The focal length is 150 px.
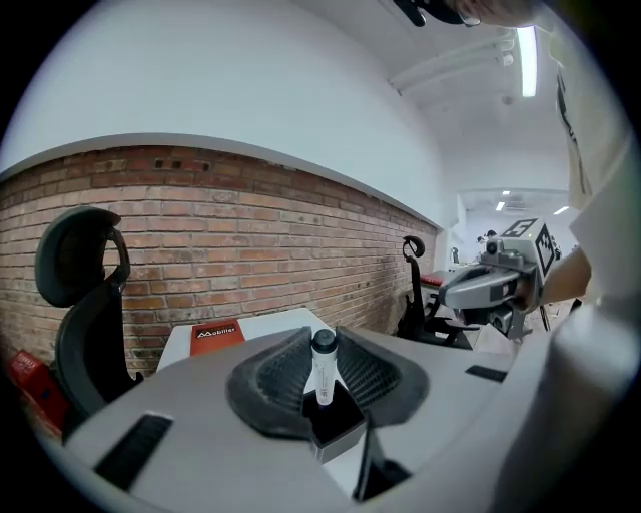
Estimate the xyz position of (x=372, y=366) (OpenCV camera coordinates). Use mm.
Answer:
(28, 61, 70)

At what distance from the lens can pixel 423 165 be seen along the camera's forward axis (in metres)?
1.343

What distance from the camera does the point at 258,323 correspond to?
0.562m

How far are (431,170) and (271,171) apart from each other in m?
1.992

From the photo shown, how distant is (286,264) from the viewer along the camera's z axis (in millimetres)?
705

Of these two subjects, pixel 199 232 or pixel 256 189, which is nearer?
pixel 199 232

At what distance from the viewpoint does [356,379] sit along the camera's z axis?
0.080 metres

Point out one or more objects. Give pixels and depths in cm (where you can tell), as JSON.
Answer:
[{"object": "black cap", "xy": [324, 342], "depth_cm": 10.2}, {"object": "black square pen holder", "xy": [339, 428]}]

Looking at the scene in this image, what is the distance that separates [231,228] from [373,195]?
0.871 meters

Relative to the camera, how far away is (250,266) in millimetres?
606

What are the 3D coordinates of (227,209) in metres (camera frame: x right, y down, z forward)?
(-0.368, -0.179, 0.527)

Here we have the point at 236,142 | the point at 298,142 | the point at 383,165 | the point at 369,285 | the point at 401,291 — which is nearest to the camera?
the point at 236,142

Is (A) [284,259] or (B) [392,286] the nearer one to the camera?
(A) [284,259]

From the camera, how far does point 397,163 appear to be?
98.6 cm

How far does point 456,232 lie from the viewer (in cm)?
295.9

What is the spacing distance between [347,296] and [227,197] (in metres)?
0.872

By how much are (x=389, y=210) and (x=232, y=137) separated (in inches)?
46.93

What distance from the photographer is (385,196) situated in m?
0.959
